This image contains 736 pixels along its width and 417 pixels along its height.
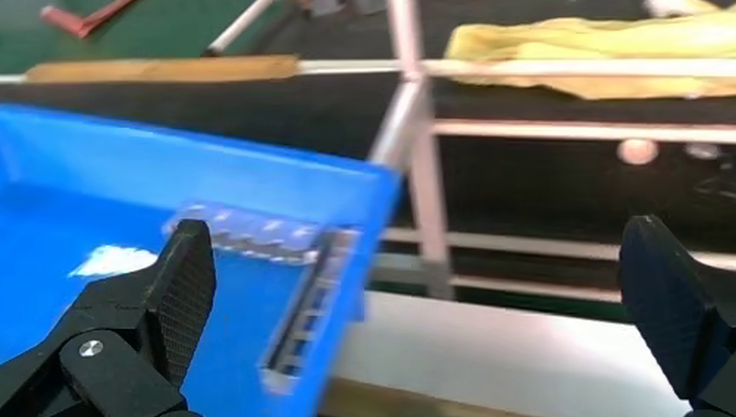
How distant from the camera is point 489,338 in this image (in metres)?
0.69

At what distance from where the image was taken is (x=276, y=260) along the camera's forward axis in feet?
1.57

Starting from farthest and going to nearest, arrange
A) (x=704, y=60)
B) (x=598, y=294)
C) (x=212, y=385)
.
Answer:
(x=598, y=294) → (x=704, y=60) → (x=212, y=385)

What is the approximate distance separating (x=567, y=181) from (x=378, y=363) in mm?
909

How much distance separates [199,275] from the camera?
14.7 cm

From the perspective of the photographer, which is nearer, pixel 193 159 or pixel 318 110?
pixel 193 159

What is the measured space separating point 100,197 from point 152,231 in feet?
0.23

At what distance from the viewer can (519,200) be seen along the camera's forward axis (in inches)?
55.60

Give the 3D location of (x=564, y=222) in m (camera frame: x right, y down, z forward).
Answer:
(0.416, 0.030, 1.346)

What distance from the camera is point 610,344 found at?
2.179ft

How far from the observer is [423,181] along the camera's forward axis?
2.540 ft

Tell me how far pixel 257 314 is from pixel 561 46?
32.12 inches

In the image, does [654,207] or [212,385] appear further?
[654,207]

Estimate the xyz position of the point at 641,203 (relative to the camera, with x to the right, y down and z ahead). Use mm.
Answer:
(590, -11, 1367)

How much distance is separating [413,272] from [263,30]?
2.550 feet

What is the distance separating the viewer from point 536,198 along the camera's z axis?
1.41 m

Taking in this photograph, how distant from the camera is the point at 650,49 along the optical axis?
3.283ft

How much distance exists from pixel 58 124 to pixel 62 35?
3.79 m

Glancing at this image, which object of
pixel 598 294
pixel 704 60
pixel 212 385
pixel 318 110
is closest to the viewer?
pixel 212 385

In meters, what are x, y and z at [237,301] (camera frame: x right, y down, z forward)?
(-0.092, 0.066, 0.451)

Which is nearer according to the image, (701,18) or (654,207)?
(701,18)

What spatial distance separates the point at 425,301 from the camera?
0.74 m

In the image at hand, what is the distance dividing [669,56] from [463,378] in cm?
64.3
